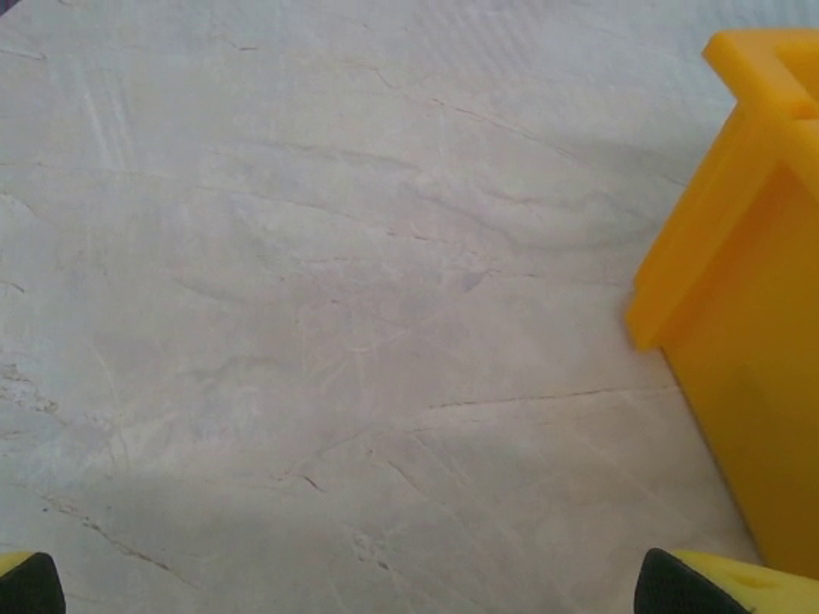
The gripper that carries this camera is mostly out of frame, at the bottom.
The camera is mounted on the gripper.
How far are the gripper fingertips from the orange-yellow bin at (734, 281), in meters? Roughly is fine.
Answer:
0.12 meters
